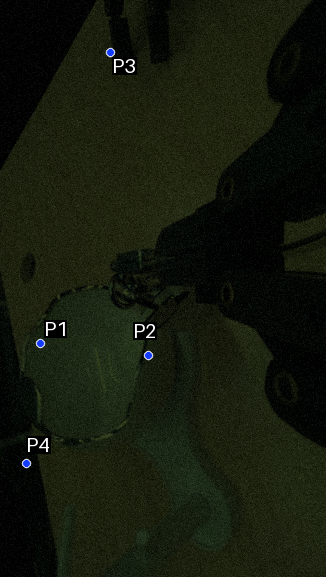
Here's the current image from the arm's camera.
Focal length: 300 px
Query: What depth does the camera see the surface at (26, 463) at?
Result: 65.5 in
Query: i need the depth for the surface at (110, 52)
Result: 15.6 in
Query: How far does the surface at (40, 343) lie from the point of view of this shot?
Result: 10.7 in
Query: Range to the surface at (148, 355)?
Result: 8.2 in
